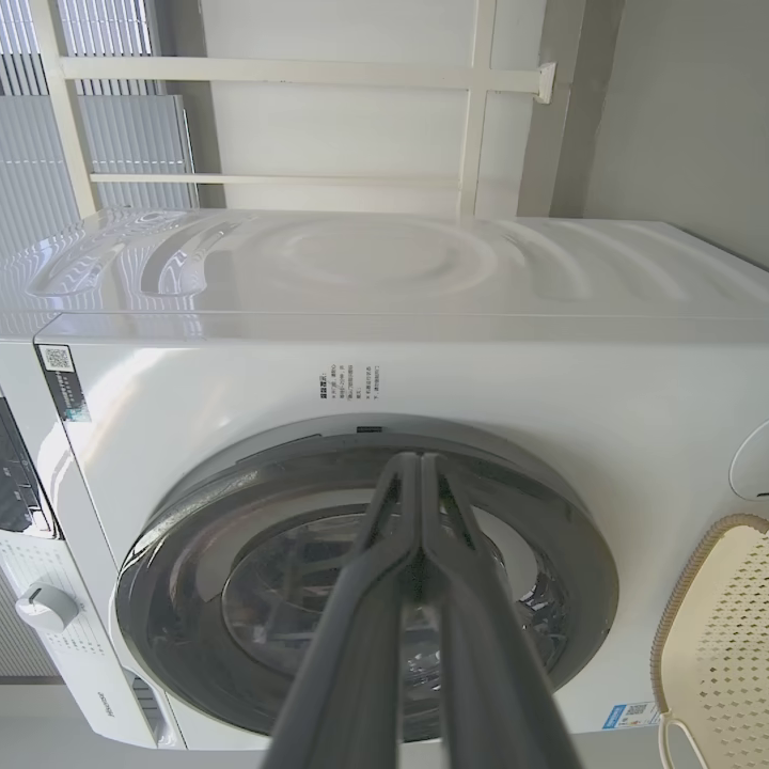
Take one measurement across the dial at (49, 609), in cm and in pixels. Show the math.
Actual span ≈ 5.2 cm
Endpoints: (28, 588), (66, 626)
Span in the image = √((66 − 28)² + (626 − 588)²) = 54 px
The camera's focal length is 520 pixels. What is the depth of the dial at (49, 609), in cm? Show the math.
Distance = focal length × actual span / span in the image = 520 × 5.2 / 54 = 50.1 cm
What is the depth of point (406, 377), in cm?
38.7
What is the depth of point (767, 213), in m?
0.56
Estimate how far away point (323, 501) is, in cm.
41.7
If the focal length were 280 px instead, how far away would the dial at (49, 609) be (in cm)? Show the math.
Distance = focal length × actual span / span in the image = 280 × 5.2 / 54 = 27.0 cm
